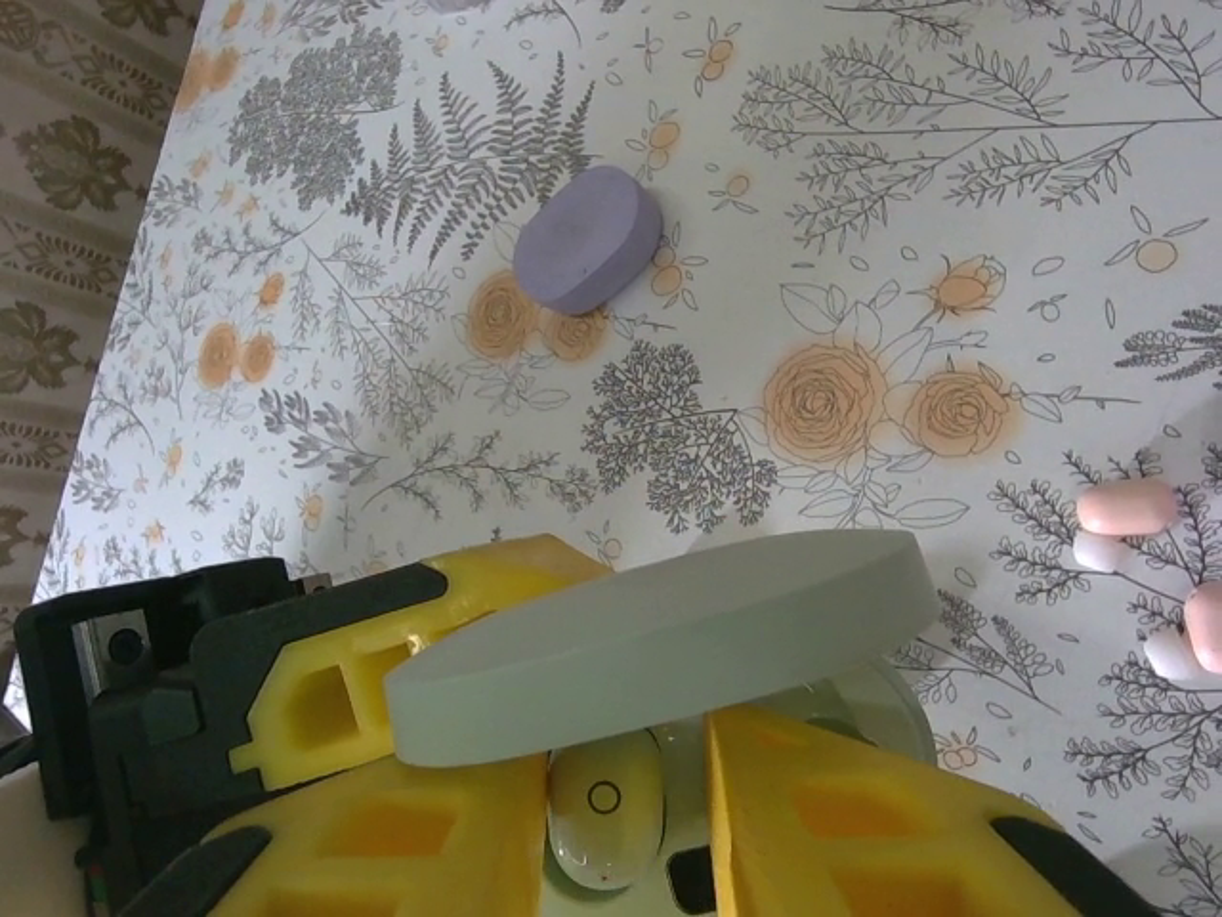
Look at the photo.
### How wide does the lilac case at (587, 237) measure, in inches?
2.2

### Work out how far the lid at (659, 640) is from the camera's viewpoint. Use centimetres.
6.4

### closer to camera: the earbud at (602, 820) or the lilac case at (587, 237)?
earbud

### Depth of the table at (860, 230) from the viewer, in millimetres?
246

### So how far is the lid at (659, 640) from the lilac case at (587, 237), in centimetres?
23.1

